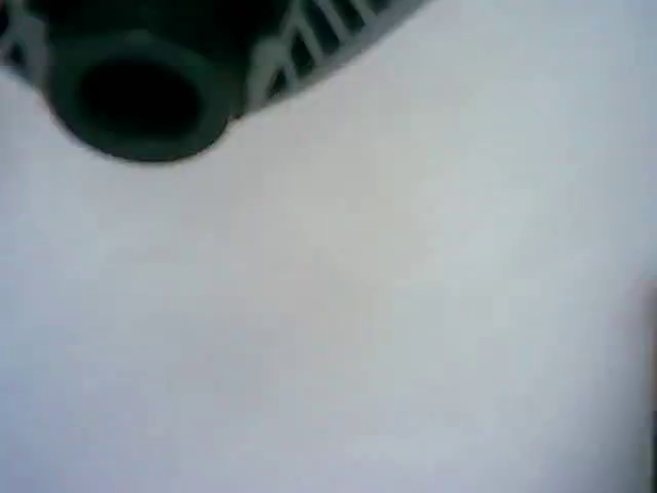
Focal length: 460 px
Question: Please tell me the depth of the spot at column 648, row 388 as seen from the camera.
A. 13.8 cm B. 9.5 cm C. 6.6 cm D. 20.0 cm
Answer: D

